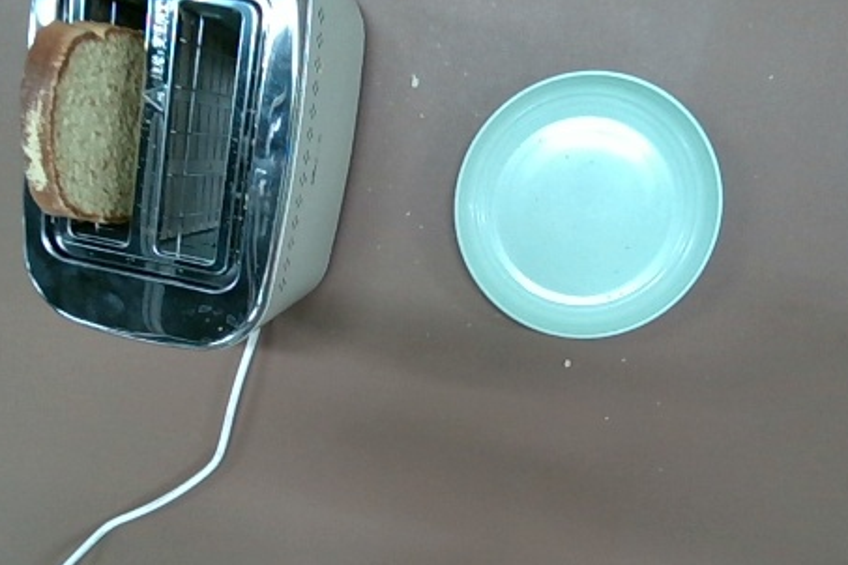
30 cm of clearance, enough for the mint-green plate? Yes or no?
yes
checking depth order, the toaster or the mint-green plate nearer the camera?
the toaster
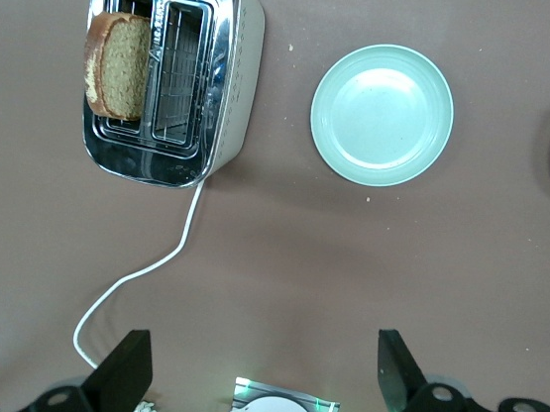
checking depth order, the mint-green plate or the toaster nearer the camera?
the toaster
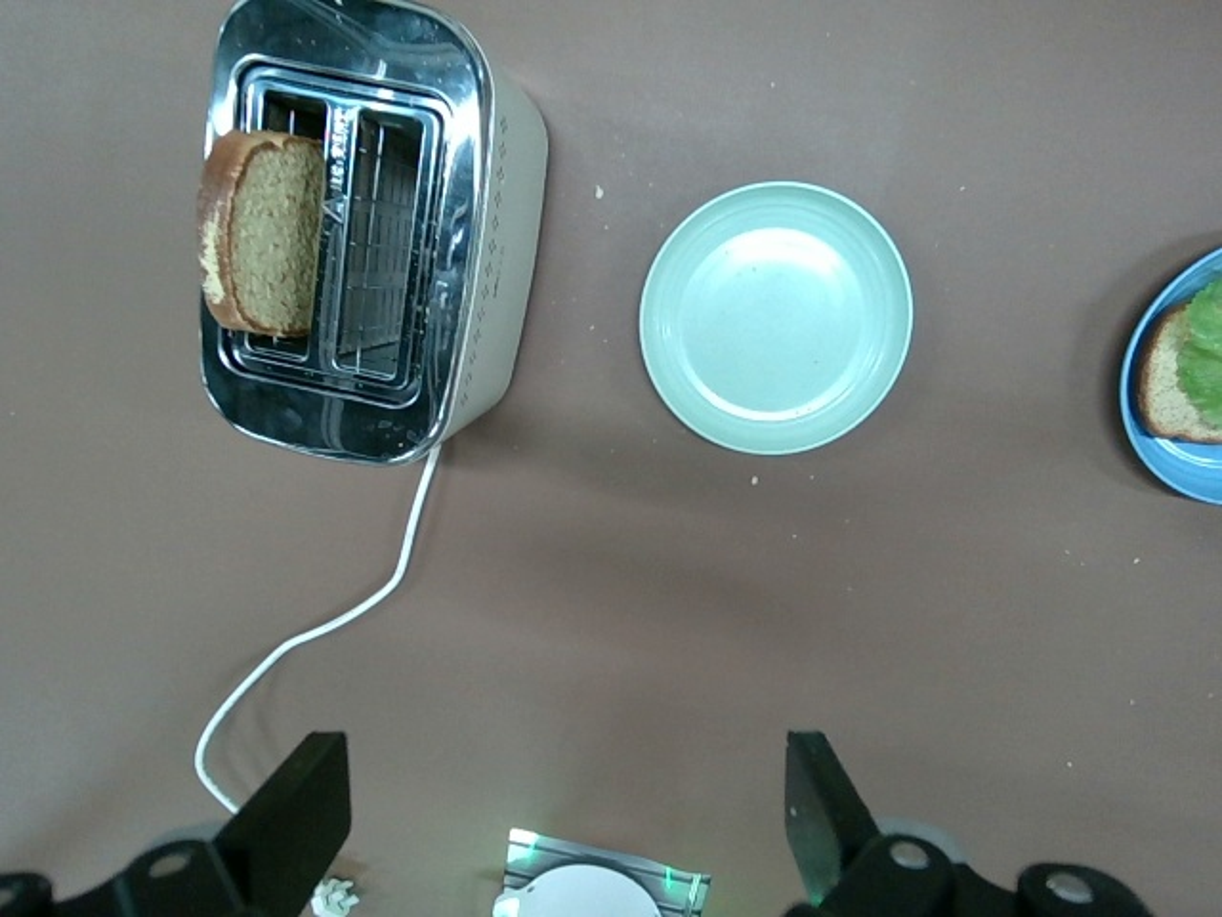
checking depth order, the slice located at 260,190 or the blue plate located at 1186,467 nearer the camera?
the slice
